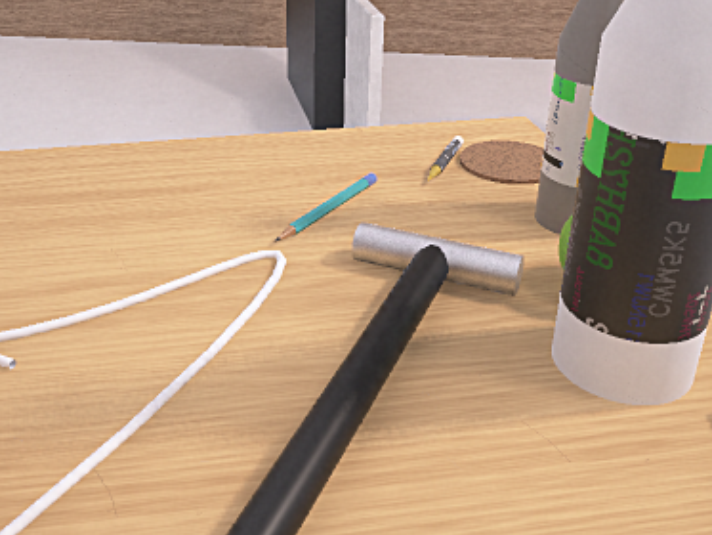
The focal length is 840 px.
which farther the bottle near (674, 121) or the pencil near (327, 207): pencil
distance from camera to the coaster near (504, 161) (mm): 732
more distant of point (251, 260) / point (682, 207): point (251, 260)
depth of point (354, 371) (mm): 441
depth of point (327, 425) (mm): 406
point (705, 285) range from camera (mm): 437
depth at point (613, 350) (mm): 456
